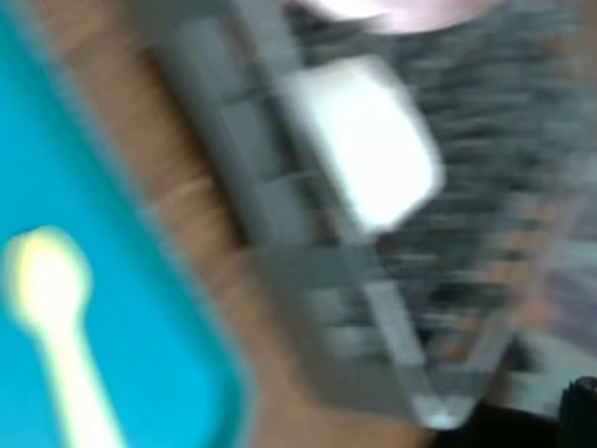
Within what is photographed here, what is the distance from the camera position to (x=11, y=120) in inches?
12.25

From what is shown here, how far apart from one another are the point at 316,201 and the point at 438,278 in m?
0.247

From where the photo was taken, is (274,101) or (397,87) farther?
(397,87)

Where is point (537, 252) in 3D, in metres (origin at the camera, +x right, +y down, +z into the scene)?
(0.220, 0.026, 0.561)

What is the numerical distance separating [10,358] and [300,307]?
7.45 inches

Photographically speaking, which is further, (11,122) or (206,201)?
(206,201)

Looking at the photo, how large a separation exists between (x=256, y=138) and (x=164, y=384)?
0.165 metres

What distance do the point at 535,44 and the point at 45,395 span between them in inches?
24.92

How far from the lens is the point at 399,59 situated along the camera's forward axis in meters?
0.554

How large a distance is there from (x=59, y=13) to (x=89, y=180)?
0.098 meters

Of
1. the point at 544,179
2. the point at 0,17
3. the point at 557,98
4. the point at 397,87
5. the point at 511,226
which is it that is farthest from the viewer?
the point at 557,98

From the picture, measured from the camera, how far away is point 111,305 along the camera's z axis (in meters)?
0.352

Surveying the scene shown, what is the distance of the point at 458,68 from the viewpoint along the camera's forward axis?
619 millimetres

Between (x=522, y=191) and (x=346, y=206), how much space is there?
369mm

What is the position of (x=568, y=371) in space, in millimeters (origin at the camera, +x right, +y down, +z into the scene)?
(505, 276, 1151)

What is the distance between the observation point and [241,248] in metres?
0.427

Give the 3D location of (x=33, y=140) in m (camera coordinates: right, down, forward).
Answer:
(-0.145, -0.046, 0.320)

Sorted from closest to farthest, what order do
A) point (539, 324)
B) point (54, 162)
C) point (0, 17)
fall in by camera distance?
point (0, 17), point (54, 162), point (539, 324)

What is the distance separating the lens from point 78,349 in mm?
336

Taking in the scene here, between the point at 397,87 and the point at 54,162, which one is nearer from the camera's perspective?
the point at 54,162

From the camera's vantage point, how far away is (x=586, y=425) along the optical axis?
91 millimetres

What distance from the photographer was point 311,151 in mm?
340

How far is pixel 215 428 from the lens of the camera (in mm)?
406
